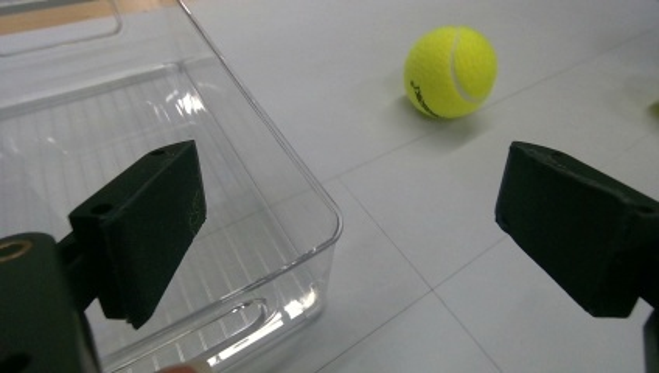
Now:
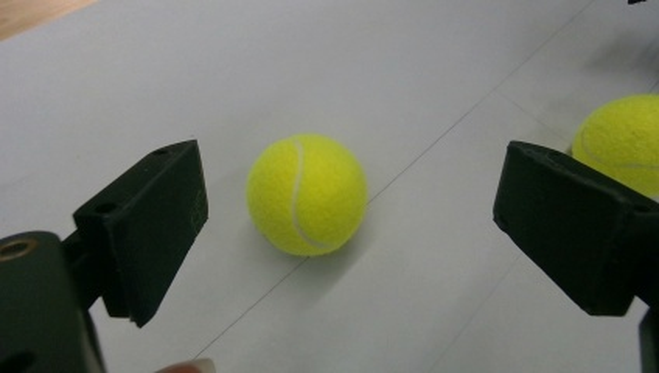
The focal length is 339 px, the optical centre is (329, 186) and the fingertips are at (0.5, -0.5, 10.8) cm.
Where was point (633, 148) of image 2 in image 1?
out of view
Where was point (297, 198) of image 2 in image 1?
[453, 62]
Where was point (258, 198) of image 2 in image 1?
[420, 64]
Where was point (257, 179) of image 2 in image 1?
[416, 55]
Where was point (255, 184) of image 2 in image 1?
[414, 58]
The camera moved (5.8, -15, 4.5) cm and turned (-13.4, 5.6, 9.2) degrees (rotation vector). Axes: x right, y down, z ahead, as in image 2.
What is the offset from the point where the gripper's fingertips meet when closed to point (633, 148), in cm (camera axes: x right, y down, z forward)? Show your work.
Match in image 1: out of view, so can't triangulate
Estimated depth ≈ 19.8 cm
Right of the camera ≈ 18.0 cm
Down from the camera ≈ -2.3 cm
From the fingertips = (right, down, depth) − fingertips = (18.0, -2.3, 19.8) − (0.5, -0.5, 10.8) = (17.5, -1.8, 9.0) cm
Would closing now pinch that exact spot? no
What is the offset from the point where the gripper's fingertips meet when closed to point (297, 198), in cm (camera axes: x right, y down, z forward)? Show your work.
Match in image 1: (453, 62)
Lens distortion: small
With the camera's turn undone = (453, 62) rotated by (13.4, -5.6, -9.2) degrees = (400, -51)
Shift in y = -51 − 198 = -249 px
Pixels from centre = -51 − 186 = -237 px
Depth = (focal length × move down − pixels from centre × move ahead) / shift = (339 × (-15) − (-237) × 4.5) / (-249) = (-5085 − (-1066.5)) / (-249) = -4018.5 / (-249) = 16.1 cm
Right of the camera = (x − centre x) × depth / focal length = (297 − 329) × 16.1 / 339 = -1.5 cm
Down from the camera = (y − centre y) × depth / focal length = (198 − 186) × 16.1 / 339 = 0.6 cm
From the fingertips = (right, down, depth) − fingertips = (-1.5, 0.6, 16.1) − (0.5, -0.5, 10.8) = (-2.0, 1.1, 5.3) cm
Would closing now pinch that exact spot? no
